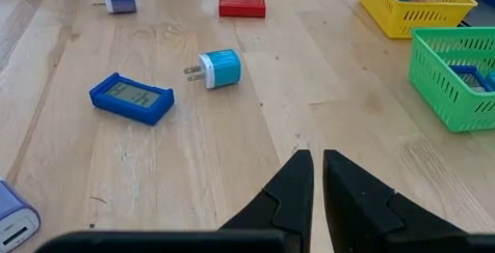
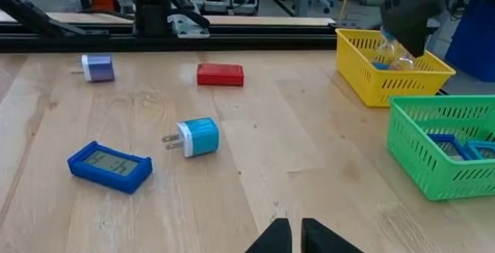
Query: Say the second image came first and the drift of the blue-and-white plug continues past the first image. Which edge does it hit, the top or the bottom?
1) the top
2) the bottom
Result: 1
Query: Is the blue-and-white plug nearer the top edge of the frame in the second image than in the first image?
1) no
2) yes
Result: 1
